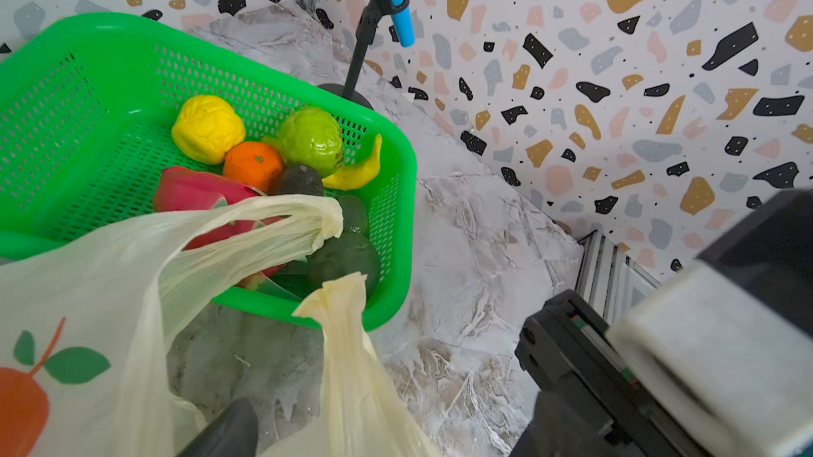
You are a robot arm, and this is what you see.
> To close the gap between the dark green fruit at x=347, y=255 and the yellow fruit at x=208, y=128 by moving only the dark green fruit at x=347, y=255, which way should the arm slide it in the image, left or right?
Left.
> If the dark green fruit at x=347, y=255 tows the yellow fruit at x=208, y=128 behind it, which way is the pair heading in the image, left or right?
Right.
